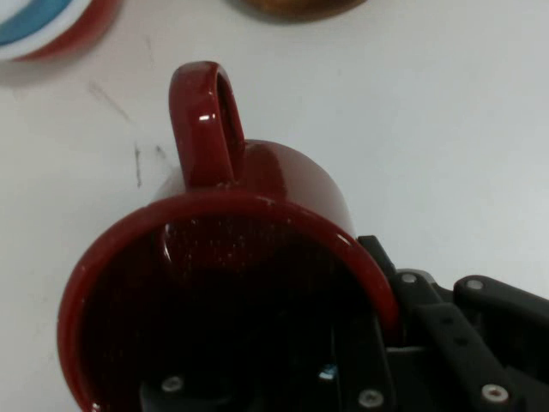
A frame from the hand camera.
Q: Camera distance of the point at <499, 63>?
A. 0.208 m
B. 0.310 m
A: B.
Q: How far into the scene is the point at <499, 160>, counting from the camera?
A. 0.431 m
B. 0.308 m
C. 0.220 m
D. 0.604 m
A: B.
Q: In three-dimensional space, how far apart are the point at <518, 68> and the point at <459, 77>?
A. 0.010 m
B. 0.033 m
C. 0.018 m
A: B.
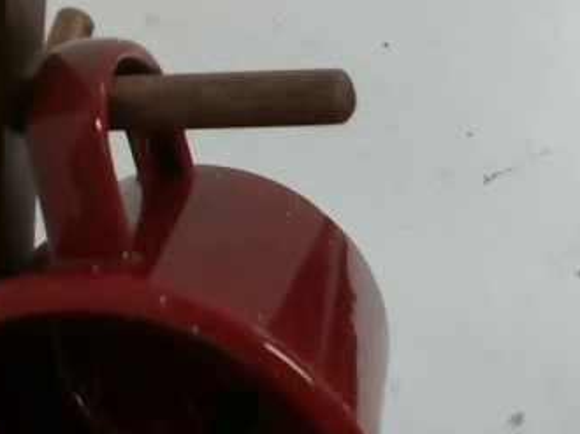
Q: Camera distance of the point at <319, 53>?
A. 0.888 m
B. 0.576 m
C. 0.374 m
A: B.
Q: How far into the scene is the point at <545, 183>, counting from the camera?
A. 0.568 m
B. 1.301 m
C. 1.969 m
D. 0.860 m
A: A.
Q: In three-dimensional space, how far apart are the point at <208, 11> and the point at <406, 71>?
A. 0.026 m
B. 0.054 m
C. 0.012 m
D. 0.112 m
A: D.
